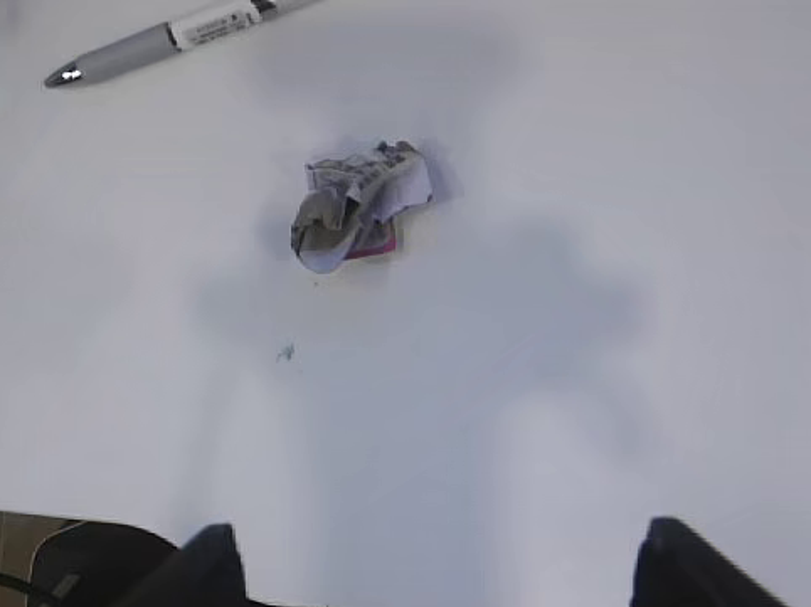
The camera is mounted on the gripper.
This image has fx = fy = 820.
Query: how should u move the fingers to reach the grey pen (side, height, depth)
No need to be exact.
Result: 4 inches to the left, 2 inches up and 10 inches forward to get there.
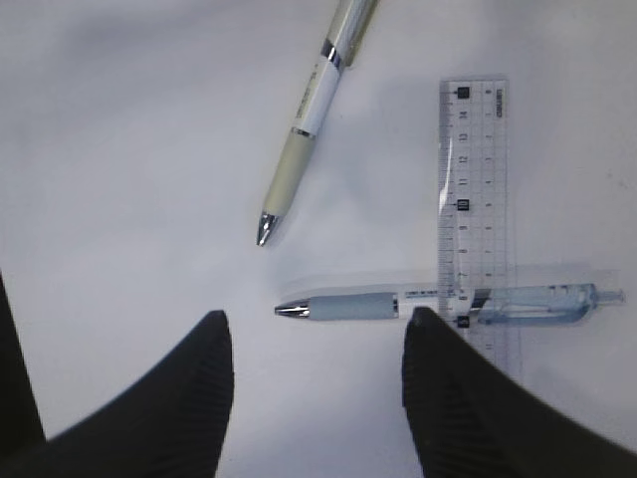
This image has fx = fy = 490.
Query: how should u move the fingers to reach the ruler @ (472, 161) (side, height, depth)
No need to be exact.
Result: 3 inches to the right, 0 inches up and 4 inches forward to get there.
